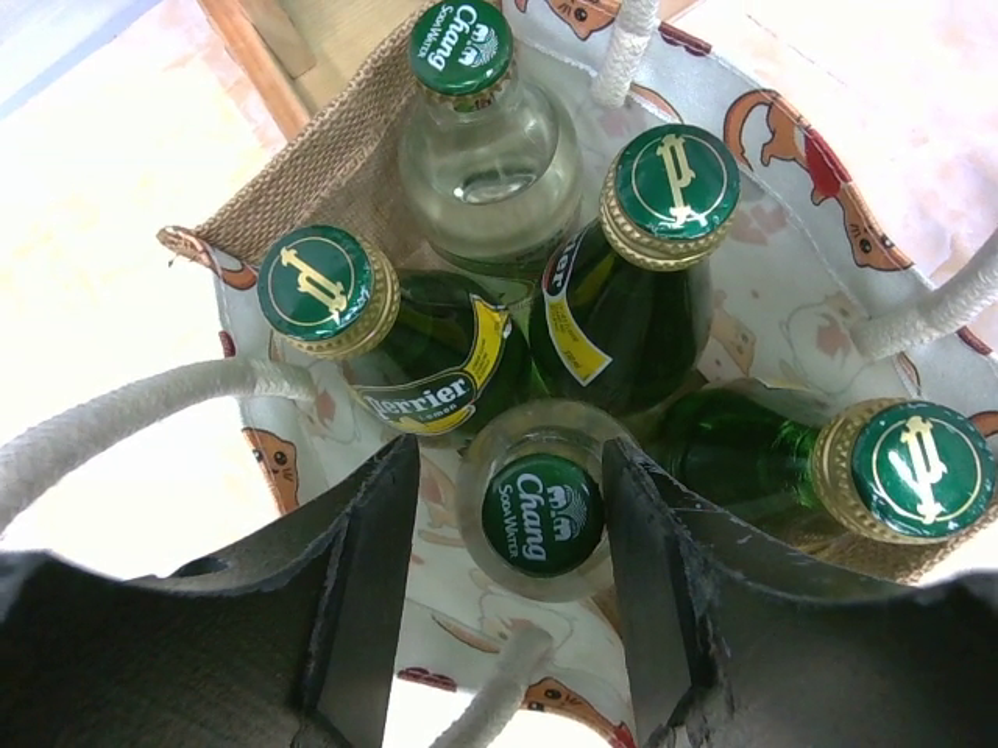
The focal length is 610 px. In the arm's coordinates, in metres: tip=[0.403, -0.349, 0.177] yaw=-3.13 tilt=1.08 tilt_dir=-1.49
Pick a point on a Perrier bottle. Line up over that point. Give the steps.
Perrier bottle: at (434, 357)
Going straight down, the gripper lands at: (510, 453)
Error right in the image ~ -0.022 m
Error up in the image ~ 0.026 m
Image right, in the arm's axes = (cos(yaw), sin(yaw)) = (cos(-3.13), sin(-3.13)) = (-1.000, -0.012)
Image up, in the arm's axes = (-sin(yaw), cos(yaw)) = (0.012, -1.000)
Move = error right * image right + error up * image up = -0.022 * (-1.000, -0.012) + 0.026 * (0.012, -1.000) = (0.022, -0.026) m
Target = tip + move = (0.403, -0.349) + (0.022, -0.026) = (0.425, -0.375) m
Distance to move = sqrt(0.022**2 + (-0.026)**2) = 0.034 m
Lined up before moving (within 0.02 m)? 0.034 >= 0.02, so no
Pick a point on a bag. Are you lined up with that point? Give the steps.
Bag: at (827, 310)
Going straight down, the gripper lands at: (510, 453)
Error right in the image ~ 0.095 m
Error up in the image ~ 0.047 m
Image right, in the arm's axes = (cos(yaw), sin(yaw)) = (cos(-3.13), sin(-3.13)) = (-1.000, -0.012)
Image up, in the arm's axes = (-sin(yaw), cos(yaw)) = (0.012, -1.000)
Move = error right * image right + error up * image up = 0.095 * (-1.000, -0.012) + 0.047 * (0.012, -1.000) = (-0.094, -0.048) m
Target = tip + move = (0.403, -0.349) + (-0.094, -0.048) = (0.309, -0.397) m
Distance to move = sqrt((-0.094)**2 + (-0.048)**2) = 0.106 m
Lined up (within 0.02 m)? 0.106 >= 0.02, so no
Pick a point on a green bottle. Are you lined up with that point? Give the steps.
Green bottle: at (892, 471)
Going straight down, the gripper lands at: (510, 453)
Error right in the image ~ 0.073 m
Error up in the image ~ -0.007 m
Image right, in the arm's axes = (cos(yaw), sin(yaw)) = (cos(-3.13), sin(-3.13)) = (-1.000, -0.012)
Image up, in the arm's axes = (-sin(yaw), cos(yaw)) = (0.012, -1.000)
Move = error right * image right + error up * image up = 0.073 * (-1.000, -0.012) + (-0.007) * (0.012, -1.000) = (-0.073, 0.006) m
Target = tip + move = (0.403, -0.349) + (-0.073, 0.006) = (0.330, -0.343) m
Distance to move = sqrt((-0.073)**2 + 0.006**2) = 0.073 m
Lined up (within 0.02 m)? 0.073 >= 0.02, so no
